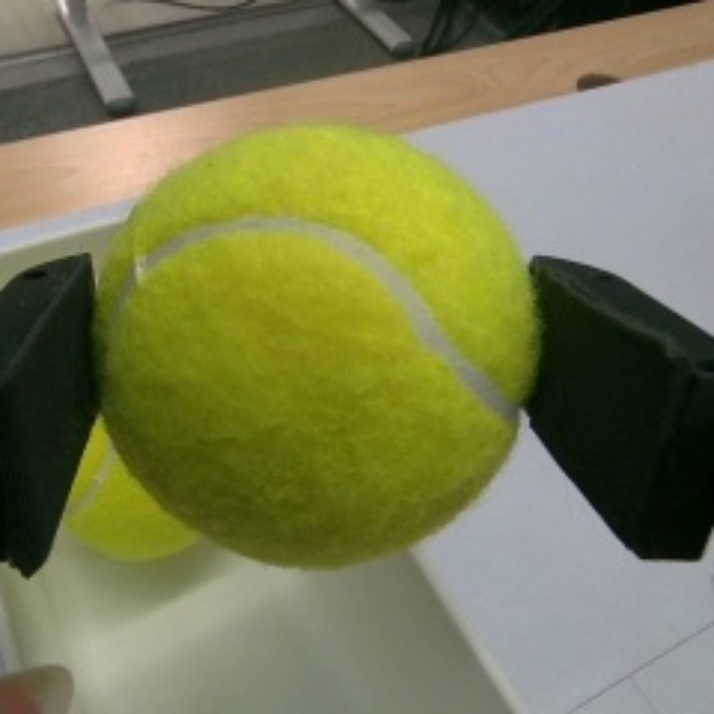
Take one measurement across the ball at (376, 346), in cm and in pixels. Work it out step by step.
True span ≈ 6.7 cm
Edge pixels: (99, 346), (536, 346)
Span in pixels = 536 - 99 = 437 px
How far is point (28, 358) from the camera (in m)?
0.080
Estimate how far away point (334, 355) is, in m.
0.085
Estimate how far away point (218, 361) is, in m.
0.088
